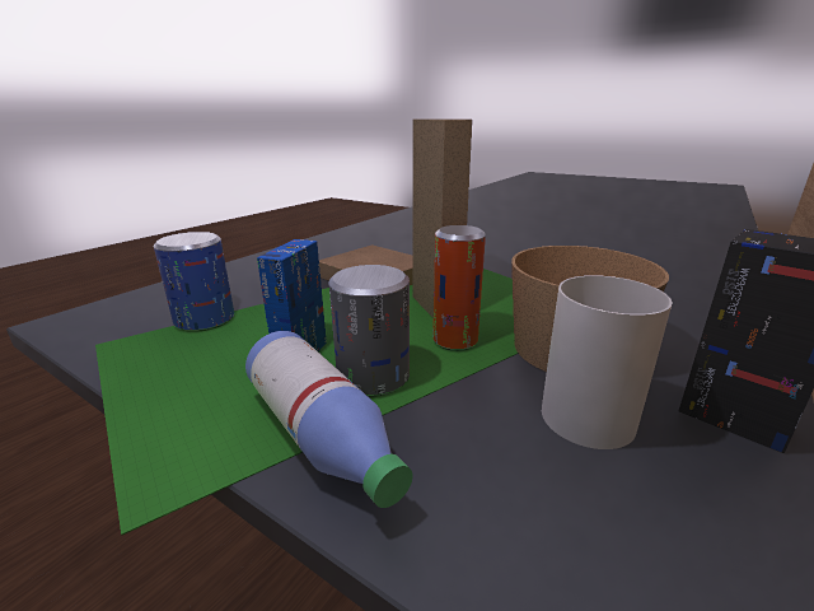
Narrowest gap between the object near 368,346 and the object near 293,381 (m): 0.014m
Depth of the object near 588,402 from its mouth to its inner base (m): 0.117m
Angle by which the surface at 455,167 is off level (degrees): 90 degrees
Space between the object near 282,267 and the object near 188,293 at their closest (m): 0.119m
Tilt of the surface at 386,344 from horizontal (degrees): 90 degrees
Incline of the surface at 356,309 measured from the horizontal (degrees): 90 degrees
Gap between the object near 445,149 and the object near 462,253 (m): 0.021m
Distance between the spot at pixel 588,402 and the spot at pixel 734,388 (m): 0.129m
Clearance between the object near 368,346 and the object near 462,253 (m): 0.055m
